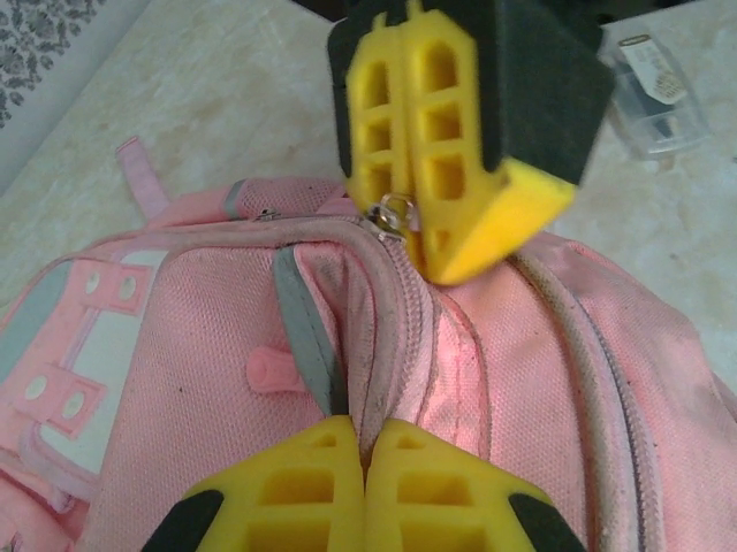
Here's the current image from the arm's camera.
If I'm looking through this camera, how far away is the point at (365, 329)? I need it in centimetres.
10.1 centimetres
Tell me how far into the scene the point at (545, 306) sits, measured from the camera. I need it in centimetres.
11.5 centimetres
Which is more close to camera, the point at (388, 46) or the point at (665, 231)?
the point at (388, 46)
Identify whichever of the point at (124, 189) and the point at (115, 362) lies farther from the camera.
the point at (124, 189)
What's the length of the vector from the point at (365, 329) to the point at (665, 231)? I need it in centimetres.
26.1 centimetres
